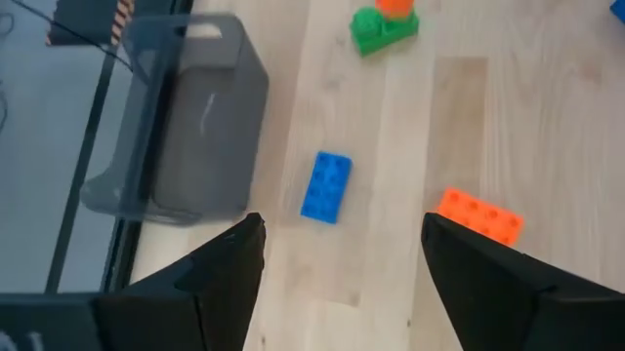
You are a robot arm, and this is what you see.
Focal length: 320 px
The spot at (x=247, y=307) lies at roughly 87 mm from the camera.
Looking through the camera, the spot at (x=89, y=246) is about 1378 mm away.
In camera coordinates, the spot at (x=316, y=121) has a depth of 328 mm.
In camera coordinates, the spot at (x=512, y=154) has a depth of 279 mm.
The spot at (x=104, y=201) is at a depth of 294 mm.
